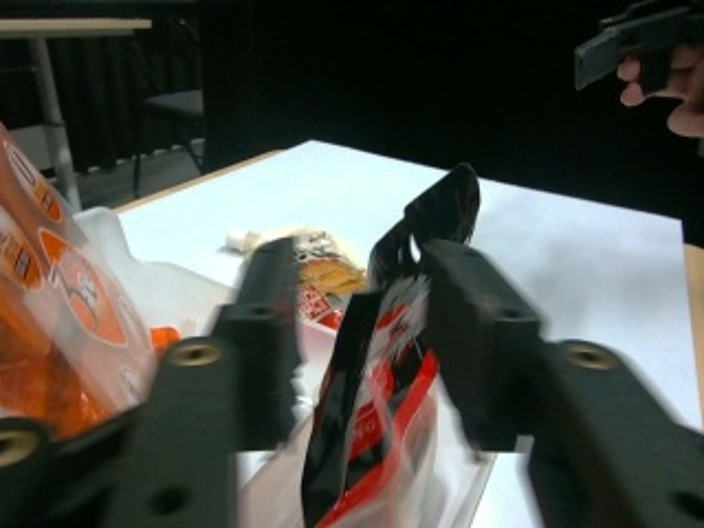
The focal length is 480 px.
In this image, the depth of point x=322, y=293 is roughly 34.4 centimeters.
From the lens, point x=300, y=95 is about 149.6 centimeters away.
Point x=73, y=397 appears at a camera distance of 14.0 centimeters.
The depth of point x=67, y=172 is 161.8 centimeters.
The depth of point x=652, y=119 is 105.2 centimeters.
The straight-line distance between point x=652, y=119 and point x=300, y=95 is 94.1 centimeters.
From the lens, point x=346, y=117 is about 144.7 centimeters away.
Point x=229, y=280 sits 38.1 centimeters from the camera.
